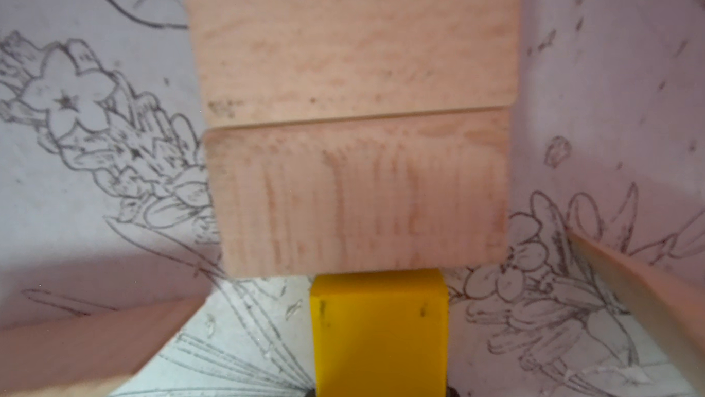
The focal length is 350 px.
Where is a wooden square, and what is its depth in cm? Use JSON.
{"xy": [366, 21], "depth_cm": 6.2}
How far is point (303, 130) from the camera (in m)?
0.067
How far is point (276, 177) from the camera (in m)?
0.069
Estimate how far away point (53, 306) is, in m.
0.093
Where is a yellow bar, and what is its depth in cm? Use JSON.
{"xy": [376, 313], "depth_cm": 7.5}
